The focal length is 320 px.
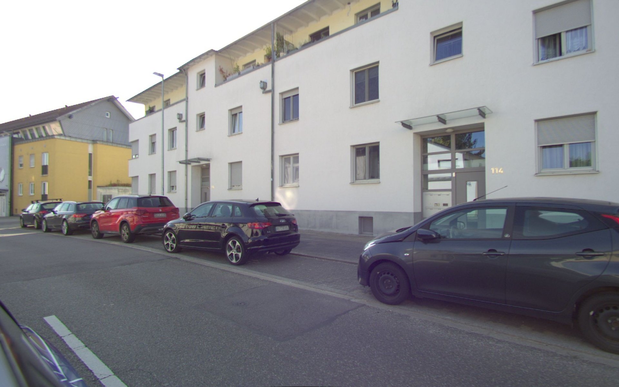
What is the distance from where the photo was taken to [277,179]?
14.3m

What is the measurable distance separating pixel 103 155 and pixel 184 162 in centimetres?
2071

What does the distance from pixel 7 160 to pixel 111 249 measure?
36240mm

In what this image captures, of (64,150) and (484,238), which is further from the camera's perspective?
(64,150)

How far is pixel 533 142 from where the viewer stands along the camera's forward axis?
26.6 ft

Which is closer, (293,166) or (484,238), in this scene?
(484,238)

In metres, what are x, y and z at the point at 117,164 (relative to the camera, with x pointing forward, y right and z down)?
(35.44, -20.67, -2.96)

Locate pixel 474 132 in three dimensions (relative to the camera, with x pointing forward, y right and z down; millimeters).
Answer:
(11543, 6097, -2077)

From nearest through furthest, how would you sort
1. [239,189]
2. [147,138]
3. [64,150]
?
[239,189], [147,138], [64,150]

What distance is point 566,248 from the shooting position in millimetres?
3172

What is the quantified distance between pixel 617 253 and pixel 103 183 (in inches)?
1553

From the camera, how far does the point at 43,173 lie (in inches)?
1242

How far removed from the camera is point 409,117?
1025 centimetres

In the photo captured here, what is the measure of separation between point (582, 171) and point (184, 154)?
1867 cm

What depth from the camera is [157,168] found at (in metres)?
22.2

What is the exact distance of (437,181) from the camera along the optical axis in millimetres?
11715

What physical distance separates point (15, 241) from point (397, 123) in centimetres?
1415

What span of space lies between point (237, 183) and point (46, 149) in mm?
26591

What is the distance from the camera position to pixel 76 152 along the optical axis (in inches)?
1278

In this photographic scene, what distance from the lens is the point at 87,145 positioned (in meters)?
33.4

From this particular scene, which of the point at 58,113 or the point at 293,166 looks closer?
the point at 293,166

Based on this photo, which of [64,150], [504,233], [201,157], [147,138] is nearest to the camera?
[504,233]

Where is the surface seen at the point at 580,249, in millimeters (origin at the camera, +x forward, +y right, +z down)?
(3144, 2692, 541)
